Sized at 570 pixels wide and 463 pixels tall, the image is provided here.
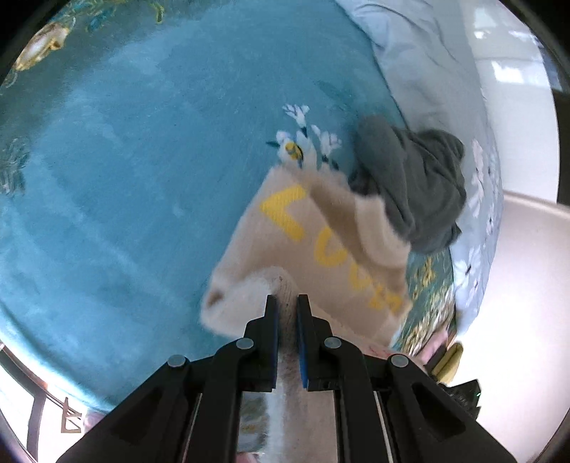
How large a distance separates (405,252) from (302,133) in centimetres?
22.2

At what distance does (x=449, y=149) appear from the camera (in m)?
0.294

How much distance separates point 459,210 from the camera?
13.36 inches

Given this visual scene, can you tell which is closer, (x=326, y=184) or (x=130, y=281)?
(x=130, y=281)

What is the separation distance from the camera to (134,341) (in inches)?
7.59

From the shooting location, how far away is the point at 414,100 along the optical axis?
28.8 centimetres

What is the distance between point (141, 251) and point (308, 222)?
0.567 feet

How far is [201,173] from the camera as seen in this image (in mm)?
197

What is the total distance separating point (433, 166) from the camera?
0.308 metres

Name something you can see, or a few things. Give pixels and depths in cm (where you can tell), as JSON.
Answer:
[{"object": "teal blanket", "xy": [125, 160], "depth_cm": 15.8}, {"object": "crumpled dark grey garment", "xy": [413, 181], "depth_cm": 28.4}, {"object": "beige sweater", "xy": [285, 242]}]

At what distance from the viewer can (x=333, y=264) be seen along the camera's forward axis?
0.237m

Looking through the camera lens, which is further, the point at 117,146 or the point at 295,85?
the point at 295,85

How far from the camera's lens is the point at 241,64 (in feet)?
0.606

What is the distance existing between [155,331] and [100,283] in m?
0.082

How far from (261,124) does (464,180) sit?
0.452 meters

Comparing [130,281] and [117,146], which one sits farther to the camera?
[130,281]

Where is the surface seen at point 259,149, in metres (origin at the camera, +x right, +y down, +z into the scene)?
(-0.025, -0.100, 0.219)

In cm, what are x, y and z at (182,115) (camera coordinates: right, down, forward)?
(-9.9, -12.7, 17.4)
